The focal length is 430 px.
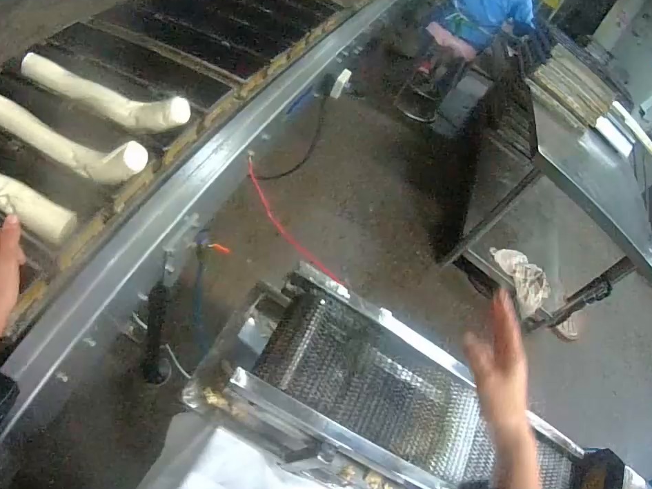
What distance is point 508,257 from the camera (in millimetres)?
1878

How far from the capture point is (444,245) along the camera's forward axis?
5.931 feet

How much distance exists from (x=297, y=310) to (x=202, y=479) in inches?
11.13

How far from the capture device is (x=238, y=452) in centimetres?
60.0

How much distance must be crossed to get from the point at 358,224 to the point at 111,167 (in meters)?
1.403

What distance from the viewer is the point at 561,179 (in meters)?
1.334

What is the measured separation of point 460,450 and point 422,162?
1740 millimetres

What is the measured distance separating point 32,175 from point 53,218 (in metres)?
0.108

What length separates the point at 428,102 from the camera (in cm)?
251.7

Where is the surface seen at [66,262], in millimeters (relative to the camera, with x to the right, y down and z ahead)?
(-304, 18, 435)

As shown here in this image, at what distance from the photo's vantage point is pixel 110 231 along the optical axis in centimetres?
49.0

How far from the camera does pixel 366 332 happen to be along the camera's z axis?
0.637 m

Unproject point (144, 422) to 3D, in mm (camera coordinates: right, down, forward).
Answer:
(-555, 560, 1159)

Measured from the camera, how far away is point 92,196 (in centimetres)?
51.3

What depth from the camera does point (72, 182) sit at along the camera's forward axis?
20.02 inches

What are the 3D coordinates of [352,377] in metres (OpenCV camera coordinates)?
(0.042, 0.189, 0.590)
